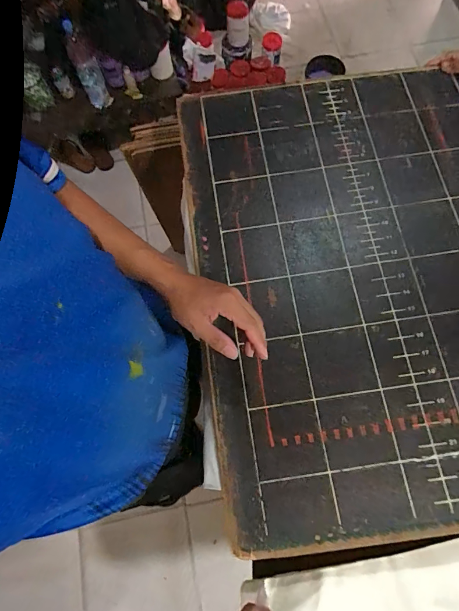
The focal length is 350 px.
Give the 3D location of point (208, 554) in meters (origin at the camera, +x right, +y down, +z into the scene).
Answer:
(-0.077, 0.925, 1.294)

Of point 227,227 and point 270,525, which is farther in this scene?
point 227,227

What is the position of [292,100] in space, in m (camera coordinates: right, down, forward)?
(0.124, -0.406, 0.691)

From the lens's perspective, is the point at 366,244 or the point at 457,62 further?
the point at 457,62

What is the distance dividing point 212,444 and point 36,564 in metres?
1.246

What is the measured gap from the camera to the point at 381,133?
2.153ft

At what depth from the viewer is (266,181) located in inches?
25.14

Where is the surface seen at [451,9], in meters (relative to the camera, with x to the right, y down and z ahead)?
(1.256, -1.674, 1.974)

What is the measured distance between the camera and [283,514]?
0.479m

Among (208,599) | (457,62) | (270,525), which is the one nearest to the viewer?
(270,525)

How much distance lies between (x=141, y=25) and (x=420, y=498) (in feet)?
5.666

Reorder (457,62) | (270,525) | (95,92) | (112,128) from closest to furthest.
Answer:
(270,525), (457,62), (95,92), (112,128)

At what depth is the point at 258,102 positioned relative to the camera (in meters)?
0.684

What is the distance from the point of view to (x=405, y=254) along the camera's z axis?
584mm

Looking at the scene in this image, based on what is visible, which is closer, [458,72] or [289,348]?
[289,348]

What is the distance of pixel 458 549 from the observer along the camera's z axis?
1.832 ft

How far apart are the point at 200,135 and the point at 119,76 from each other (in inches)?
44.35

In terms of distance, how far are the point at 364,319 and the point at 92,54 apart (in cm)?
154.5

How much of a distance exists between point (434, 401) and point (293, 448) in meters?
0.219

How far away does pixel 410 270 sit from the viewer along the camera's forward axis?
57.2 cm

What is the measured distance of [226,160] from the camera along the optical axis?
64.9 centimetres

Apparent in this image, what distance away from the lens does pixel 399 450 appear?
495 millimetres

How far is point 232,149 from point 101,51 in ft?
3.913
